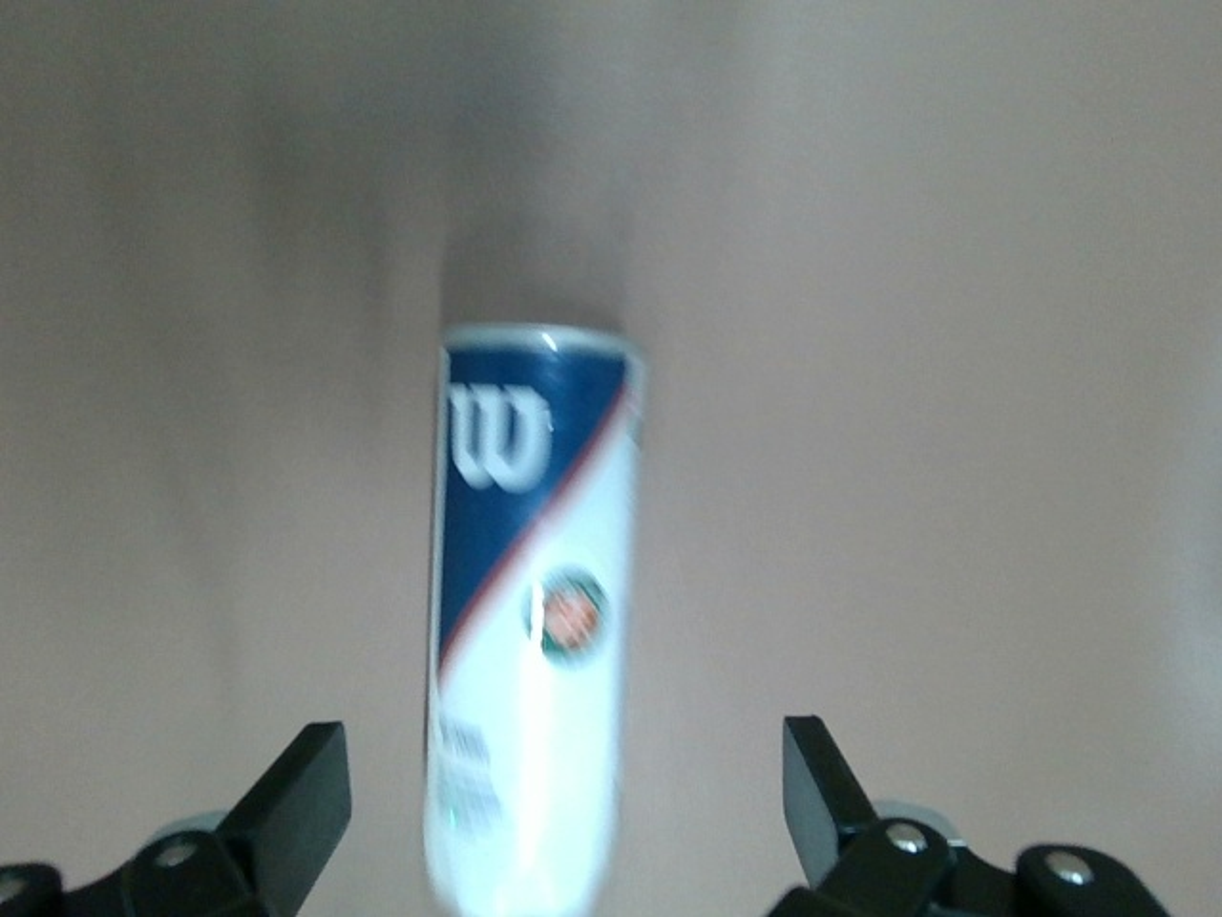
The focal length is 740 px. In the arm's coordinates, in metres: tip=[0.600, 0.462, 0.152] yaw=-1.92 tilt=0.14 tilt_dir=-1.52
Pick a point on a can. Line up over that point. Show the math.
Can: pixel (541, 400)
Going straight down, the gripper lands at: (552, 640)
Gap right in the image ≈ -0.002 m
Gap up in the image ≈ 0.074 m
Image right, in the arm's axes = (cos(yaw), sin(yaw)) = (cos(-1.92), sin(-1.92)) = (-0.342, -0.940)
Image up, in the arm's axes = (-sin(yaw), cos(yaw)) = (0.940, -0.342)
Move = gap right × image right + gap up × image up = -0.002 × (-0.342, -0.940) + 0.074 × (0.940, -0.342) = (0.070, -0.023) m
Goal = tip + move = (0.600, 0.462) + (0.070, -0.023) = (0.670, 0.439) m
Length of the move = √(0.070² + (-0.023)²) = 0.074 m
Lined up before moving (within 0.02 m)? 0.074 ≥ 0.02, so no
